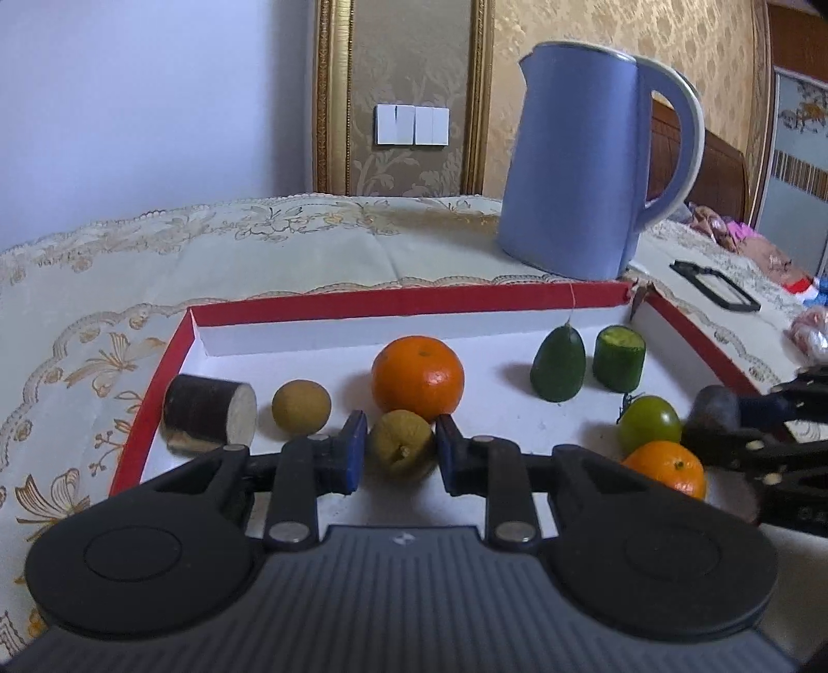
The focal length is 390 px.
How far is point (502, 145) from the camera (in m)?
0.917
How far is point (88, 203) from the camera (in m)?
0.609
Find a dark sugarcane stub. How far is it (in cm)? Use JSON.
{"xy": [209, 414], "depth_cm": 13.4}
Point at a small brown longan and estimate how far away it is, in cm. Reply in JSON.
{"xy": [301, 407], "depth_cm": 15.6}
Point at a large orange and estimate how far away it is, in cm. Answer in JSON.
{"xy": [417, 378], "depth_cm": 16.1}
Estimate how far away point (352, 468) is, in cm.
10.1
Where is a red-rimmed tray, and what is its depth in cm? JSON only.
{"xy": [160, 376], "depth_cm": 15.4}
